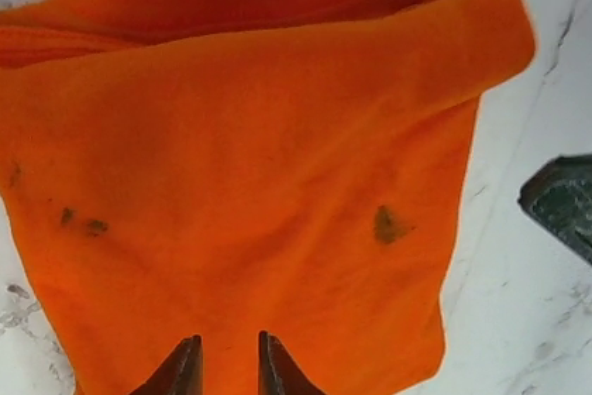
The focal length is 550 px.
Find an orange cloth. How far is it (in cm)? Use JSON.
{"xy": [223, 160], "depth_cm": 17.1}
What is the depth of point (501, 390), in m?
0.340
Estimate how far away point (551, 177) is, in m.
0.132
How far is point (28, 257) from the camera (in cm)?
17.3
